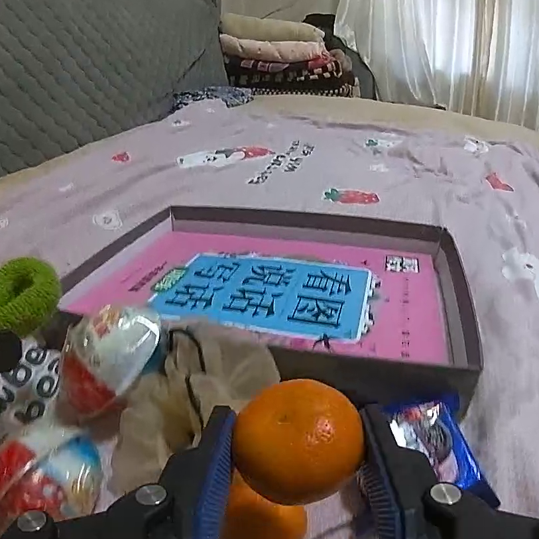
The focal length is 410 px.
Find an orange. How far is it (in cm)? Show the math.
Position in the image: (298, 435)
Opposite edges: (248, 484), (347, 399)
Span in pixels = √((347 − 248)² + (484 − 399)²) = 130 px
True span ≈ 3.5 cm
Depth = focal length × true span ÷ span in pixels = 410 × 3.5 ÷ 130 = 11.0 cm
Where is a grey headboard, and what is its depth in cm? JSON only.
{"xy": [32, 91], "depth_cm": 71.5}
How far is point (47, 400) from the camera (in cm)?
22.2
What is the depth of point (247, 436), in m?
0.103
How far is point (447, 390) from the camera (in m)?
0.208
